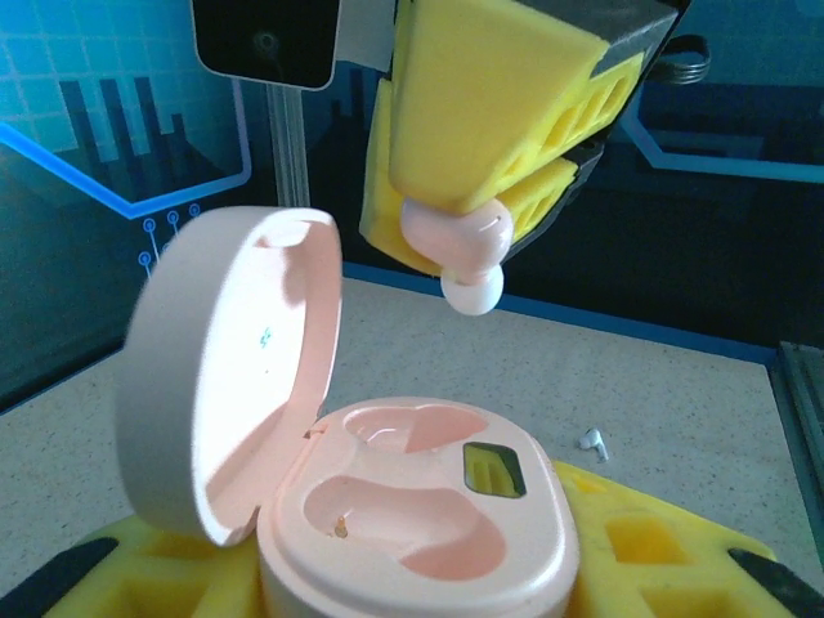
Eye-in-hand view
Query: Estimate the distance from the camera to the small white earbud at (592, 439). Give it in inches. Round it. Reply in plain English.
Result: The small white earbud at (592, 439) sits about 18 inches away.
